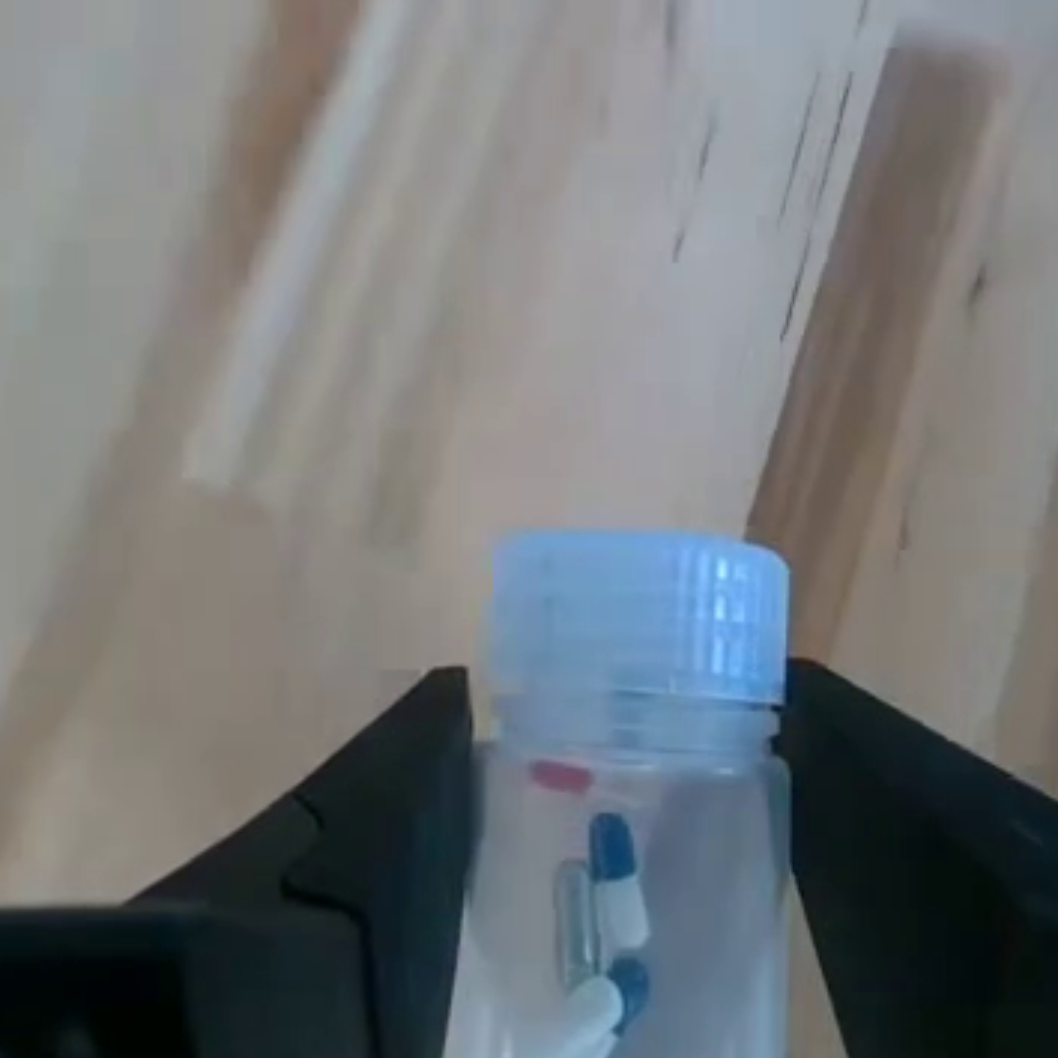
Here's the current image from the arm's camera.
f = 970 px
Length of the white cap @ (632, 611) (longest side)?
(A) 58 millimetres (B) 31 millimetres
B
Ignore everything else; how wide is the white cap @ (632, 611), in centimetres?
1.6 centimetres.
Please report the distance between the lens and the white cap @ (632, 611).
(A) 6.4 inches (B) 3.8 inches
B
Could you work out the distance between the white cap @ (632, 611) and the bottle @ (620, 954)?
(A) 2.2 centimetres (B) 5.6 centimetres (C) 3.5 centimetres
C
